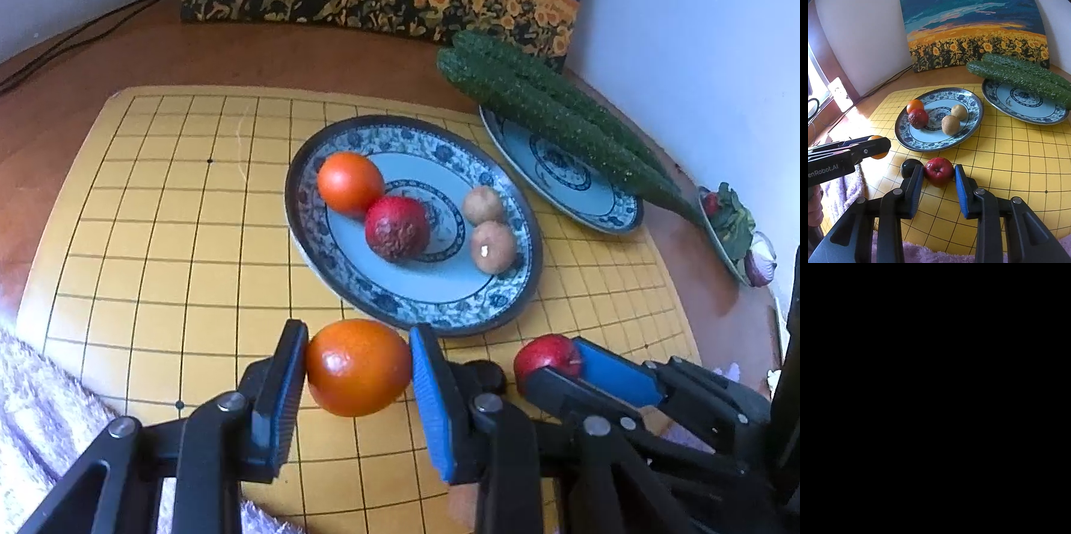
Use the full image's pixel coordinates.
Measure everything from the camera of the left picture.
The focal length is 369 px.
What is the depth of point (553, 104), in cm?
24.0
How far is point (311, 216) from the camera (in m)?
0.182
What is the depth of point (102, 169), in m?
0.179
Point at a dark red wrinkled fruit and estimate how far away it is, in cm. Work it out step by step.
Pixel: (396, 228)
Endpoints: (363, 228), (431, 228)
Span in the image = 431 - 363 = 68 px
Actual span: about 3.1 cm
Distance = focal length * actual span / span in the image = 369 * 3.1 / 68 = 16.8 cm
